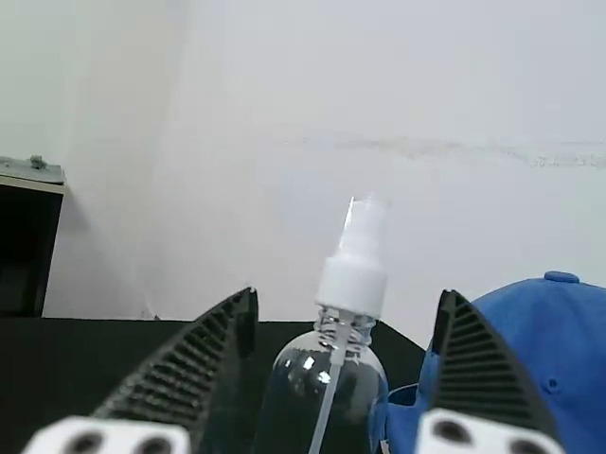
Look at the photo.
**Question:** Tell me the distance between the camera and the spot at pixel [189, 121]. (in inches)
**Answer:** 45.7in.

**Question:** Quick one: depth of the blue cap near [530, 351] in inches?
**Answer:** 7.6in.

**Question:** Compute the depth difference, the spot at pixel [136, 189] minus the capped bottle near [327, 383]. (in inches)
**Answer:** 48.4in.

